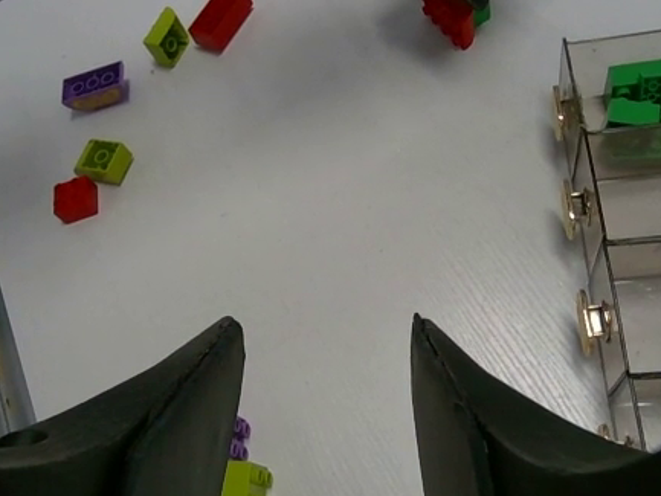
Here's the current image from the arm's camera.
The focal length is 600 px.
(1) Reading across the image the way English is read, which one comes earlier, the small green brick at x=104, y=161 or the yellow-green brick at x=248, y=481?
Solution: the small green brick
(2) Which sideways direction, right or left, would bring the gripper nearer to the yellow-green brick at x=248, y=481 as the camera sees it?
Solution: left
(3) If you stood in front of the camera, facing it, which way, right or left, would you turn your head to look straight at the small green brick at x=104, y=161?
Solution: right
